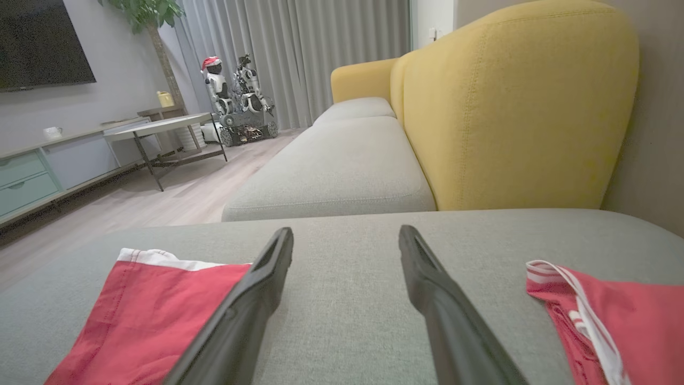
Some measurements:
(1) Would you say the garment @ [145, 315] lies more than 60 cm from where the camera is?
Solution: no
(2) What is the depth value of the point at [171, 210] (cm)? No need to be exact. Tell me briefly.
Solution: It's roughly 162 cm from the lens.
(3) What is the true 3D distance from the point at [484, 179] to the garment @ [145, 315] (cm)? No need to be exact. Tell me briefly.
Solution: I get 55 cm.
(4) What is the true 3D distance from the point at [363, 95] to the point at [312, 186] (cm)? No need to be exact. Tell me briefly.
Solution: Best guess: 232 cm.
